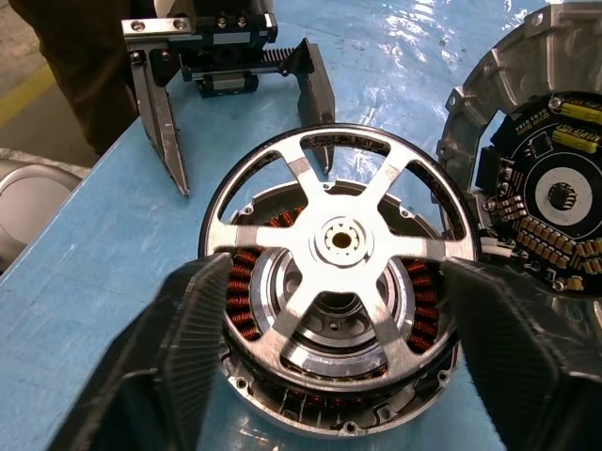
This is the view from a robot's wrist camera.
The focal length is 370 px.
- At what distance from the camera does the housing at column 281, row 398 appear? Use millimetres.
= 113
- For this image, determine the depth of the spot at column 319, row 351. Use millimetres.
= 113
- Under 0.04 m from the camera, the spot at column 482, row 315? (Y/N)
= N
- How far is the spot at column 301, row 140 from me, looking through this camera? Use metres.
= 0.112
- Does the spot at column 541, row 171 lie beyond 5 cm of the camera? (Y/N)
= Y
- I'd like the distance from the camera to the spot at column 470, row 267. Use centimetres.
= 8.8
